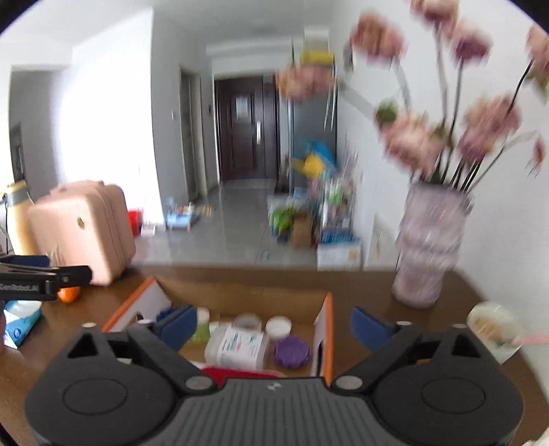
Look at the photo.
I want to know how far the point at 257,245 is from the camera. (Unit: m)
approximately 2.431m
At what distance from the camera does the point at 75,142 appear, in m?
approximately 2.306m
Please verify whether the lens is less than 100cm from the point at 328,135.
no
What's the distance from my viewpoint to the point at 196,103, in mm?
approximately 3452mm
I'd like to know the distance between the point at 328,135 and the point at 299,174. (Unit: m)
approximately 0.579m
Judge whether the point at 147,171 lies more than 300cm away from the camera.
no
